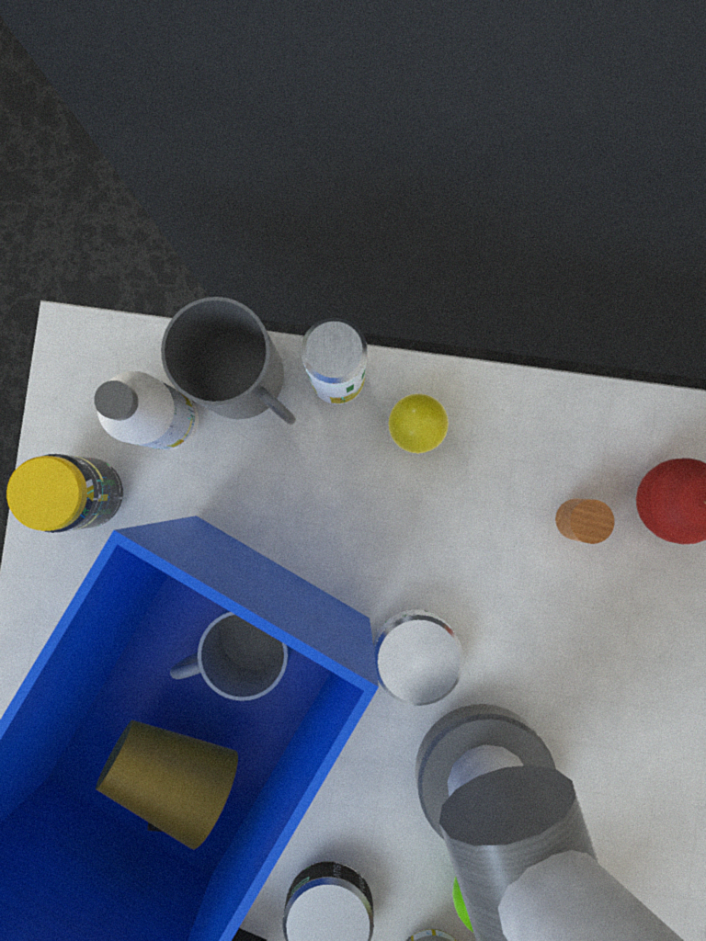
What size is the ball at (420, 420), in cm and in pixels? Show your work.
True size ≈ 5.4 cm
Endpoints: (397, 444), (439, 402)
Size in pixels = √((439 − 397)² + (444 − 402)²) = 59 px
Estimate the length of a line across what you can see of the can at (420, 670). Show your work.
True size ≈ 8.7 cm
Endpoints: (412, 609), (425, 704)
Size in pixels = √((425 − 412)² + (704 − 609)²) = 96 px
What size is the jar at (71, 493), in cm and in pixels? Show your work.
True size ≈ 10.4 cm
Endpoints: (6, 493), (122, 493)
Size in pixels = 122 − 6 = 116 px
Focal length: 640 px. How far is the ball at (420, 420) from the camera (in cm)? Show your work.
Depth = focal length × true size ÷ size in pixels = 640 × 5.4 ÷ 59 = 58.6 cm
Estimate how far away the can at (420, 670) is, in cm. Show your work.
Depth = focal length × true size ÷ size in pixels = 640 × 8.7 ÷ 96 = 58.0 cm
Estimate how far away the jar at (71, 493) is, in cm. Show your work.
Depth = focal length × true size ÷ size in pixels = 640 × 10.4 ÷ 116 = 57.4 cm
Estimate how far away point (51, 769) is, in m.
0.62
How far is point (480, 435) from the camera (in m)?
0.64
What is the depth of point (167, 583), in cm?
63.0
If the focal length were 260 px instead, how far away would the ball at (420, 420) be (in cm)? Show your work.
Depth = focal length × true size ÷ size in pixels = 260 × 5.4 ÷ 59 = 23.8 cm
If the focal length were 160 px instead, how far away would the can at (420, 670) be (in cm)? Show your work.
Depth = focal length × true size ÷ size in pixels = 160 × 8.7 ÷ 96 = 14.5 cm
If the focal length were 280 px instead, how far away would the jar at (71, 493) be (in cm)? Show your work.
Depth = focal length × true size ÷ size in pixels = 280 × 10.4 ÷ 116 = 25.1 cm
